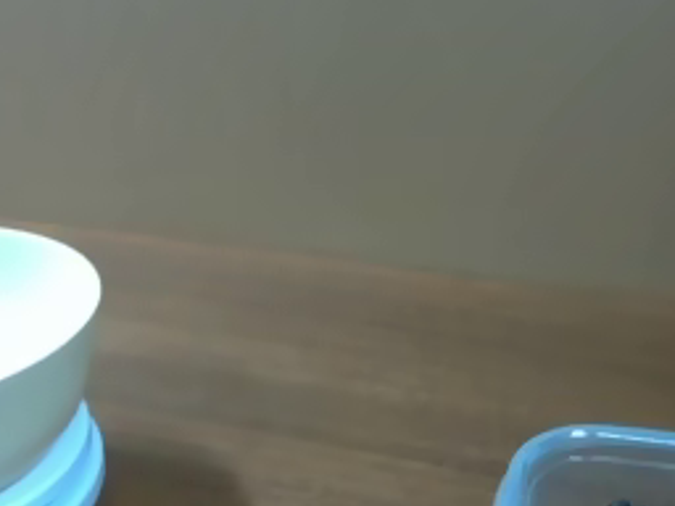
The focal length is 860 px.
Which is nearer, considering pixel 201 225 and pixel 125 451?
pixel 125 451

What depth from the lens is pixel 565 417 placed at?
466 millimetres

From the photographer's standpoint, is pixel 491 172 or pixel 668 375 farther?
pixel 491 172

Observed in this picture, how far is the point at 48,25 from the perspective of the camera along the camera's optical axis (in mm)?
636

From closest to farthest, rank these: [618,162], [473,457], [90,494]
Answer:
[90,494]
[473,457]
[618,162]

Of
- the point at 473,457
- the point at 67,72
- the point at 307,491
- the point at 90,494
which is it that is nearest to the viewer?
the point at 90,494

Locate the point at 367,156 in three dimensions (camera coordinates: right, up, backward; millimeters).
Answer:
(22, 69, -617)

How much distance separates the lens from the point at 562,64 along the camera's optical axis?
1.836ft

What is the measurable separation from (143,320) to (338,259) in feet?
0.539

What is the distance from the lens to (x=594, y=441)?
1.058 ft

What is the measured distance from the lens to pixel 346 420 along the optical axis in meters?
0.457

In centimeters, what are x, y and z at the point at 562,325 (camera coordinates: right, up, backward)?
(14.9, -4.8, -56.3)

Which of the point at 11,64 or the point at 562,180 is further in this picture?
the point at 11,64

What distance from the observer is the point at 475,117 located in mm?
587

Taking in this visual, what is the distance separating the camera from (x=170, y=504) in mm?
390

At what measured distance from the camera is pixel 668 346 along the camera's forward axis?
21.27 inches

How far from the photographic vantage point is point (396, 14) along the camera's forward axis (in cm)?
57.3

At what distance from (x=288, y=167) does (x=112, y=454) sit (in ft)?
0.910

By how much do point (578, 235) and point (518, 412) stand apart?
181mm

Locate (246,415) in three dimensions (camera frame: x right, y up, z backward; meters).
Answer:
(-0.049, -0.087, -0.459)

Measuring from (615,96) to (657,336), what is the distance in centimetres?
16.0

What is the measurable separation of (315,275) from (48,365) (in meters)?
0.326

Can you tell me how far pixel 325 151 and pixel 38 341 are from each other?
11.15 inches
